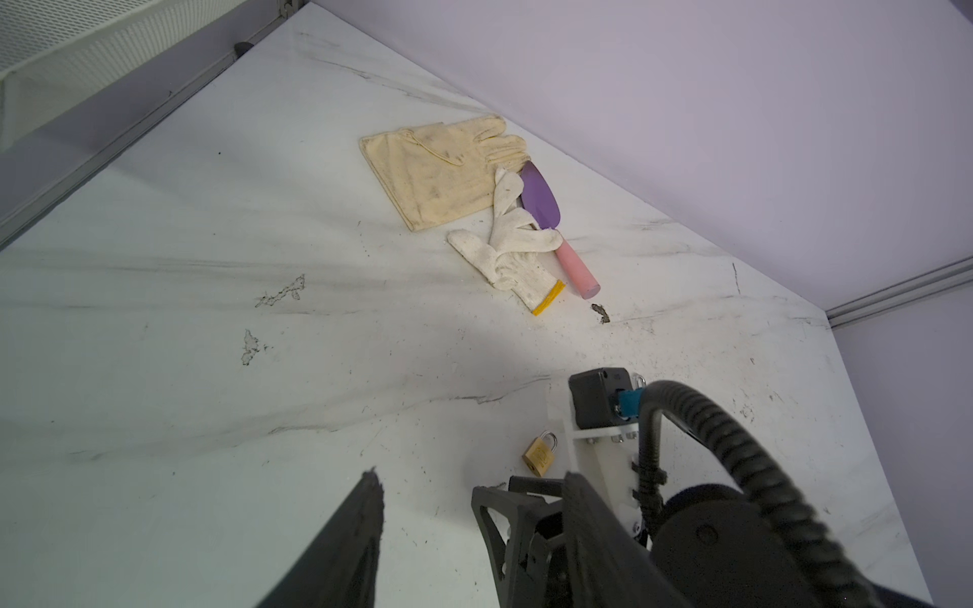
Operator: Along the viewing direction, how far away is the boxy brass padlock at (540, 453)? Roughly is fine.
Robot: 33 cm
Operator: You're trying to reach the boxy brass padlock at (540, 453). Move left or right?
Robot: Right
